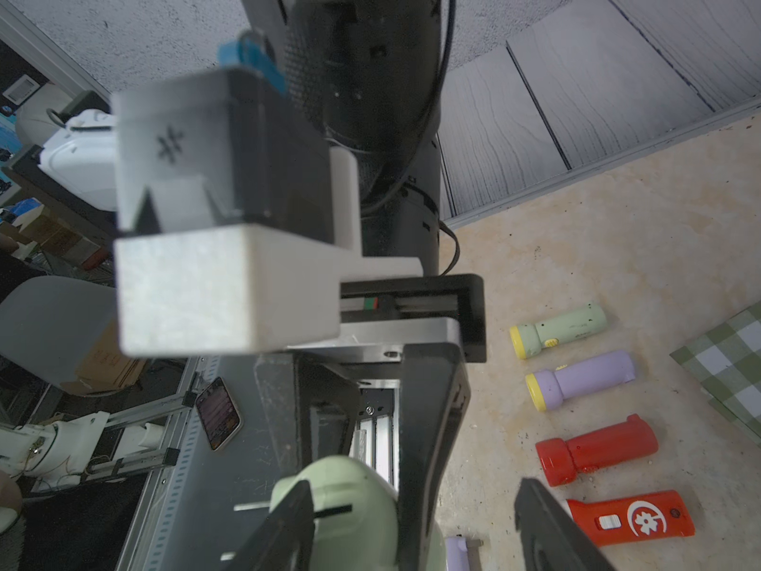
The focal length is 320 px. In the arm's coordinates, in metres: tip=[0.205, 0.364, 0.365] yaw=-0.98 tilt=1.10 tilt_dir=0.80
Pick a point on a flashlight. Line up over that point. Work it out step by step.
Flashlight: pixel (343, 500)
Going straight down, the gripper lands at: (435, 491)
Gap right in the picture ~ -0.022 m
Gap up in the picture ~ -0.003 m
Picture right, in the arm's axes = (cos(yaw), sin(yaw)) = (cos(-0.98), sin(-0.98)) = (0.557, -0.830)
Picture up, in the arm's axes = (-sin(yaw), cos(yaw)) = (0.830, 0.557)
Move = gap right * picture right + gap up * picture up = -0.022 * (0.557, -0.830) + (-0.003) * (0.830, 0.557) = (-0.015, 0.017) m
Target = tip + move = (0.205, 0.364) + (-0.015, 0.017) = (0.190, 0.381) m
Length of the move = sqrt((-0.015)**2 + 0.017**2) = 0.023 m
Lined up before moving (within 0.02 m)? 0.023 >= 0.02, so no
